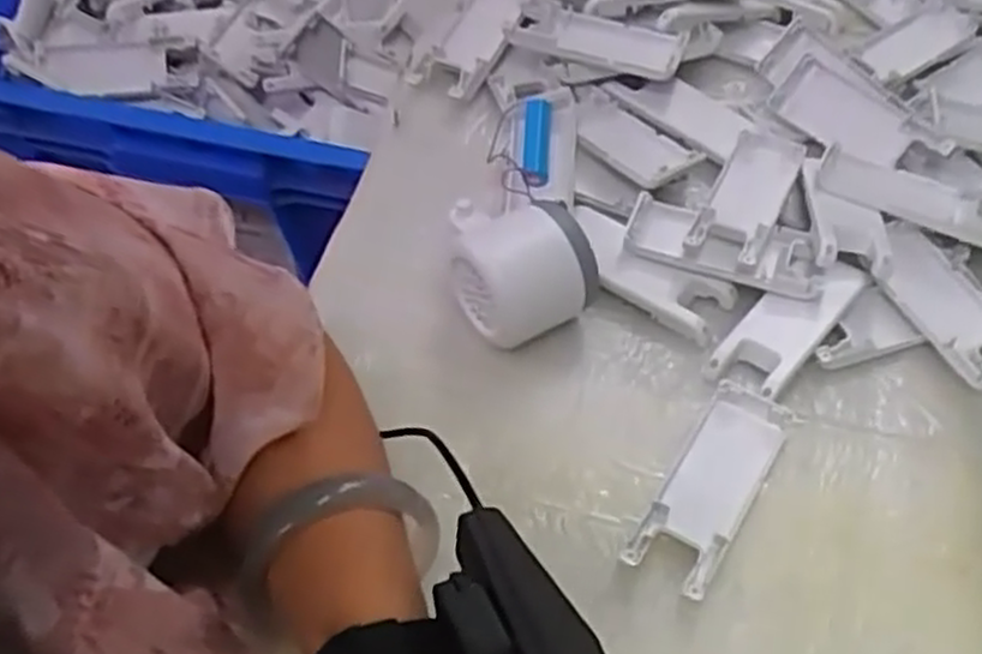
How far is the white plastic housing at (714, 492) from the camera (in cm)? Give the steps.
Edges: (736, 386), (637, 565)
True size ≈ 9.2 cm
Size in the image = √((736 - 637)² + (565 - 386)²) = 205 px
Focal length ≈ 880 px
Distance from the camera = focal length × true size / size in the image = 880 × 9.2 / 205 = 39.5 cm
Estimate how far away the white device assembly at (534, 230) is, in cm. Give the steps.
Edges: (516, 100), (549, 333)
True size ≈ 12.1 cm
Size in the image = √((549 - 516)² + (333 - 100)²) = 235 px
Distance from the camera = focal length × true size / size in the image = 880 × 12.1 / 235 = 45.3 cm
